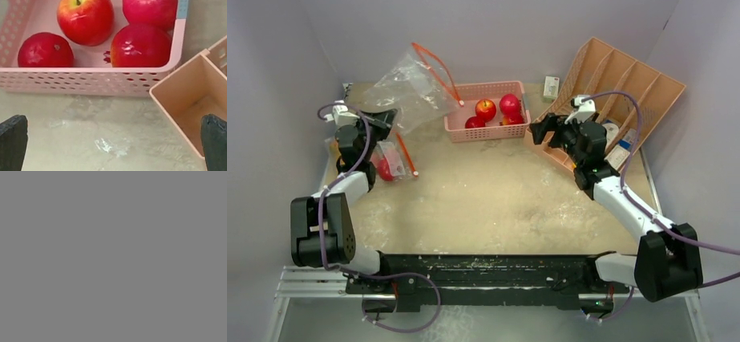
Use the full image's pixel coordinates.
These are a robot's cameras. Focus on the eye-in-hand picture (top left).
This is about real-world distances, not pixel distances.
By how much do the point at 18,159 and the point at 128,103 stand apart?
0.882 feet

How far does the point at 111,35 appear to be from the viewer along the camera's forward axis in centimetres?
44.9

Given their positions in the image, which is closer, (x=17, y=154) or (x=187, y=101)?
(x=17, y=154)

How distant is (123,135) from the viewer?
0.379 metres

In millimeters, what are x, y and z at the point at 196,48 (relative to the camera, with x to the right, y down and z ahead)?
(109, -48, 402)

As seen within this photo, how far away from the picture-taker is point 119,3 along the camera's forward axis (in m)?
0.477

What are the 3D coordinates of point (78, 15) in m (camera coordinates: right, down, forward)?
(-0.045, -0.090, 0.401)

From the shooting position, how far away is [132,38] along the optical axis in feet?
1.152

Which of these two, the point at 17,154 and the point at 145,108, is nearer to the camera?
the point at 17,154

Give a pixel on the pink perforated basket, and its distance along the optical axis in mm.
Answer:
(88, 80), 367 mm

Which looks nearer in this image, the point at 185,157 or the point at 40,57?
the point at 185,157

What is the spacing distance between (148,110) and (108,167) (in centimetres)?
8.5

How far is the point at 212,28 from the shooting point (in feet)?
1.340

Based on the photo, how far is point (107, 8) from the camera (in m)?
0.410

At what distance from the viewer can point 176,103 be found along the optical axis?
1.118 feet

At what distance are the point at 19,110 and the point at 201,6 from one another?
299mm

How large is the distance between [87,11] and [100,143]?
0.169 meters

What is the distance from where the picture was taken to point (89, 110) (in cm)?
41.1
